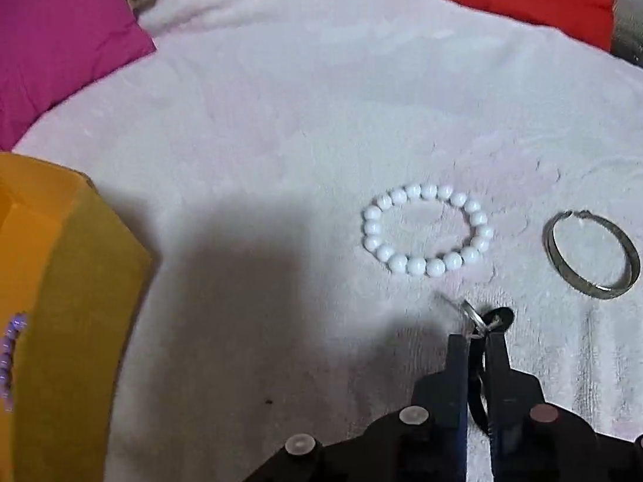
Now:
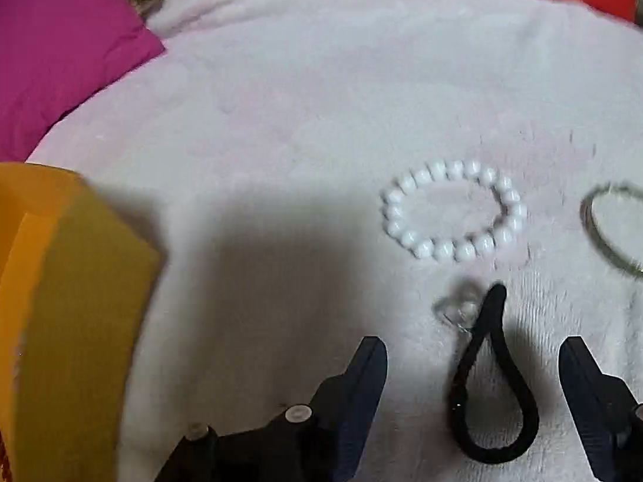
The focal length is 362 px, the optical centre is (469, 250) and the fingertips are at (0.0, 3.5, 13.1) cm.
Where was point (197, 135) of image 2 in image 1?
[185, 140]
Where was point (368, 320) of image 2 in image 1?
[344, 330]
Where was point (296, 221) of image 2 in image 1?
[280, 231]
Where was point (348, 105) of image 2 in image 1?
[331, 121]
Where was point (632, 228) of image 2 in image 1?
[591, 251]
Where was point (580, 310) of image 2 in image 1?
[539, 324]
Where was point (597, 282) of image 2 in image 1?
[556, 299]
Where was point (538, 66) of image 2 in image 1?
[513, 91]
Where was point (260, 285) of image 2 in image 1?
[246, 292]
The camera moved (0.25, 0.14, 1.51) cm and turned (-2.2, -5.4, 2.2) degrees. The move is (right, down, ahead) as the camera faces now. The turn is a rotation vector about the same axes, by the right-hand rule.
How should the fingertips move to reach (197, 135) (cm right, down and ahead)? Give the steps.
In image 1: (185, 140)
Lens distortion: too large to triangulate
Depth by eye ~ 17.6 cm
Right of the camera ~ -17.6 cm
Down from the camera ~ -7.5 cm
Offset = (right, down, depth) - fingertips = (-17.6, -7.5, 17.6) - (0.0, 3.5, 13.1) = (-17.6, -11.0, 4.5) cm
Would the fingertips close on that exact spot? no
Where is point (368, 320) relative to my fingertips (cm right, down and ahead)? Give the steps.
In image 1: (344, 330)
Lens distortion: too large to triangulate
Depth by eye ~ 13.7 cm
Right of the camera ~ -4.0 cm
Down from the camera ~ 2.8 cm
Offset = (right, down, depth) - fingertips = (-4.0, 2.8, 13.7) - (0.0, 3.5, 13.1) = (-4.0, -0.7, 0.6) cm
Would the fingertips close on that exact spot? maybe
